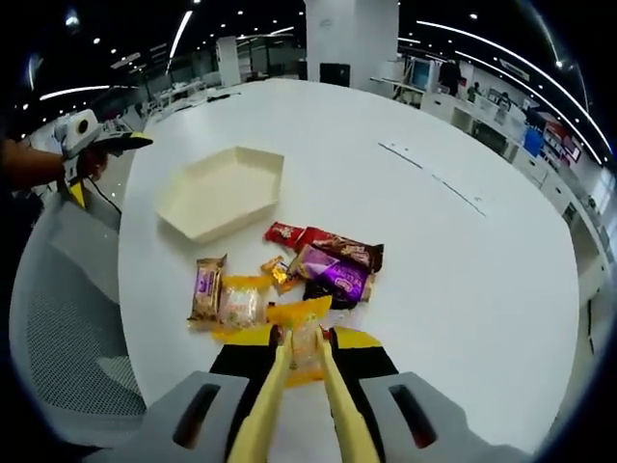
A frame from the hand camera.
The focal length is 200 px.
true distance the point at x=307, y=229 to the point at x=446, y=177	34.0 cm
the point at x=200, y=271 observed depth	19.7 cm
viewer distance to the point at x=353, y=157	37.7 cm
more distant of the point at x=446, y=177 / the point at x=465, y=226	the point at x=446, y=177
distance from camera to the point at x=380, y=204	28.5 cm
